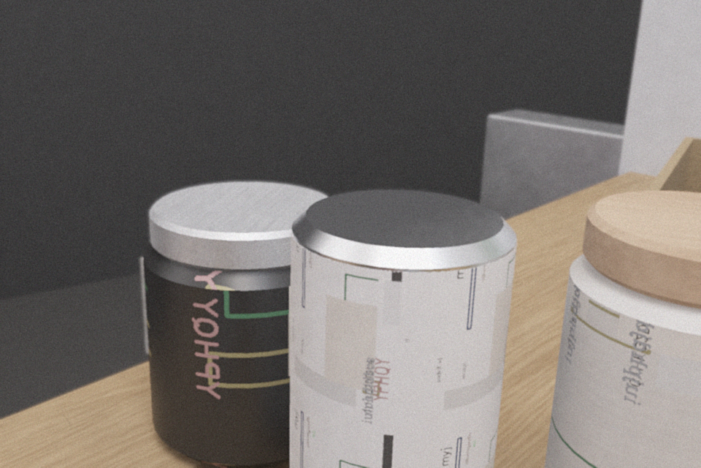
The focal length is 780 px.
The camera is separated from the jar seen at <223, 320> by 284 mm.
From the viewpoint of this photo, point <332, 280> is 207 mm away.
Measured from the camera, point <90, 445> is 323 mm away.
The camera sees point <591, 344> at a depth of 215 mm.
